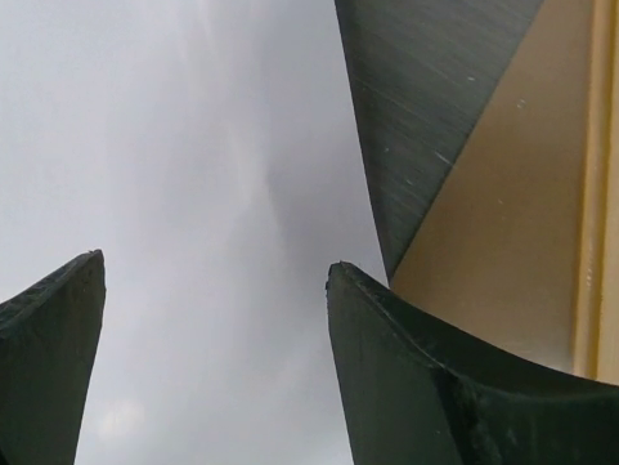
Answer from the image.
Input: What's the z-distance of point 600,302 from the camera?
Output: Maybe 11.3 in.
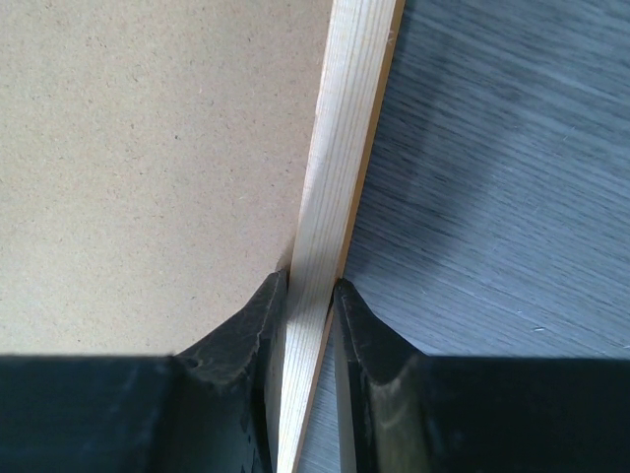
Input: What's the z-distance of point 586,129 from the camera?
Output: Maybe 4.7 in.
